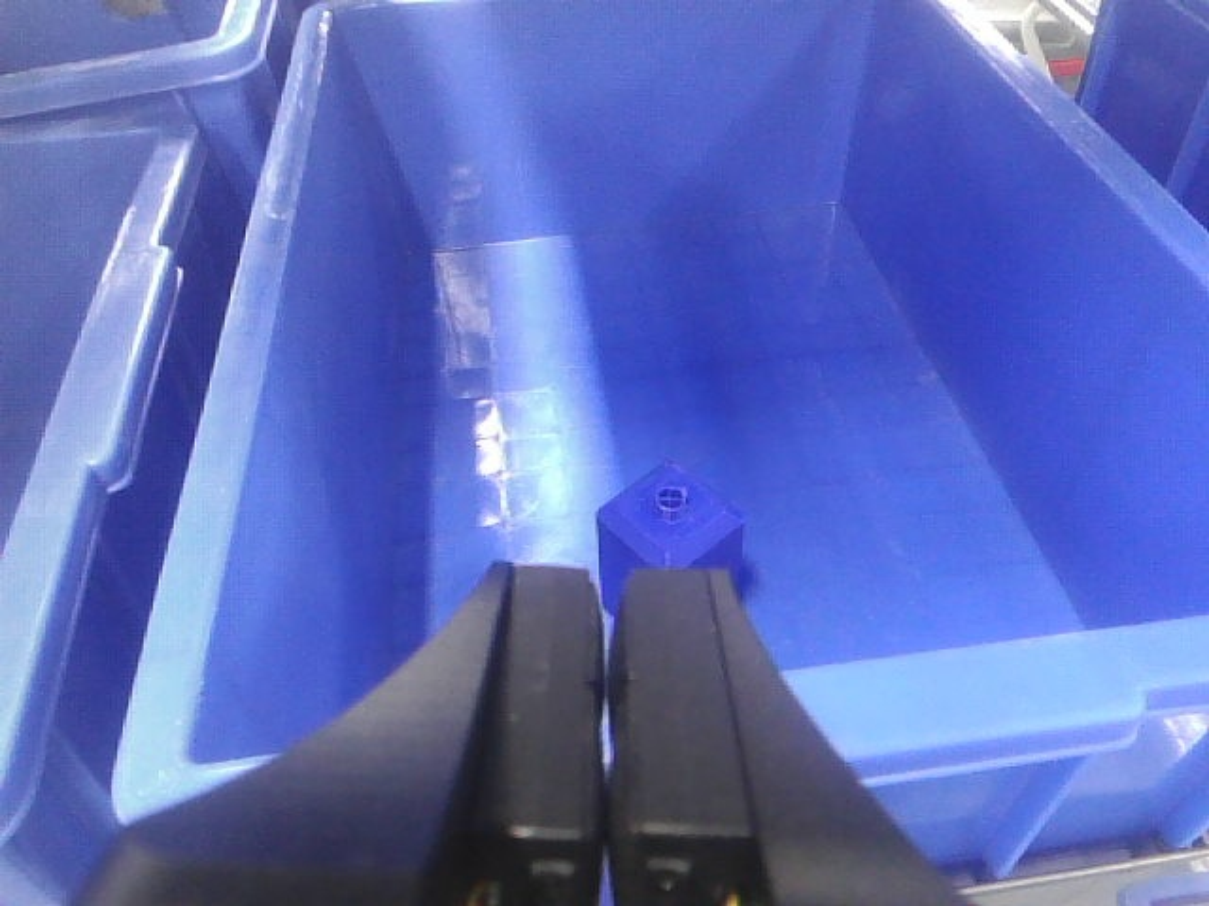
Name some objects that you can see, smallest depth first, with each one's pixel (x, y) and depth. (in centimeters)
1. blue cube: [667, 518], 37.6 cm
2. blue plastic bin: [195, 327], 40.2 cm
3. blue plastic bin: [1145, 82], 52.9 cm
4. blue plastic bin: [854, 268], 59.5 cm

